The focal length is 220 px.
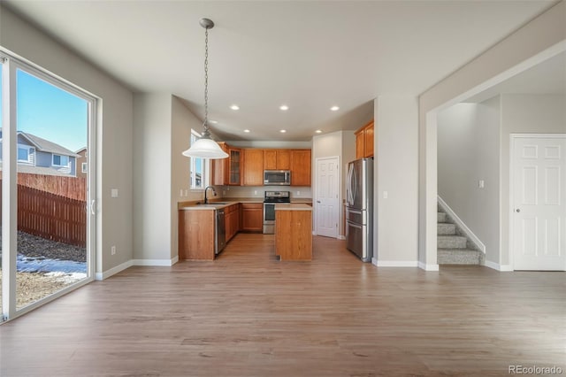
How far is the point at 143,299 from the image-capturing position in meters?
2.51

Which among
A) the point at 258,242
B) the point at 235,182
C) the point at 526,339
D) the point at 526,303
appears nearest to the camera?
the point at 526,339

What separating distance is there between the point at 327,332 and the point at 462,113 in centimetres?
458

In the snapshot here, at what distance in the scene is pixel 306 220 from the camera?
13.1ft

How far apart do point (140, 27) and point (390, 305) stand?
376cm

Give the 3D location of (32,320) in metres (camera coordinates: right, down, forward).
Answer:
(-2.32, 1.23, 2.08)

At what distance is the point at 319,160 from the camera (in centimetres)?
635

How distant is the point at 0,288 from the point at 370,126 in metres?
5.09

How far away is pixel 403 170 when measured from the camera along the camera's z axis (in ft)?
12.2

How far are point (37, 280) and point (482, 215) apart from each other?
6.16 m

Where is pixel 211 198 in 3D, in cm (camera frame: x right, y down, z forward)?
(-187, 27, 589)

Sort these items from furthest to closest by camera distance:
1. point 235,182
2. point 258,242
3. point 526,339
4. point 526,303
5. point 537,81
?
point 235,182 → point 258,242 → point 537,81 → point 526,303 → point 526,339

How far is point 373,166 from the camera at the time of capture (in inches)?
158

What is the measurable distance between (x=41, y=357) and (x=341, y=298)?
8.51 feet

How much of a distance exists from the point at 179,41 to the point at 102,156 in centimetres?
192

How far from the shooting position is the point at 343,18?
6.57 feet

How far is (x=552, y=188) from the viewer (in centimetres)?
350

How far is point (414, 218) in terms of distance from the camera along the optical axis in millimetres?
3719

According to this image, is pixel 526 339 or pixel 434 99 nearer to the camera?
pixel 526 339

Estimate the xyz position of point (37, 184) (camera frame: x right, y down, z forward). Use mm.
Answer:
(-2542, -41, 2324)

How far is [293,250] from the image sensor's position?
13.1ft

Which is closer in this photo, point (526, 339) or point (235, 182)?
point (526, 339)

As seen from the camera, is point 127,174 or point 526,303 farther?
point 127,174
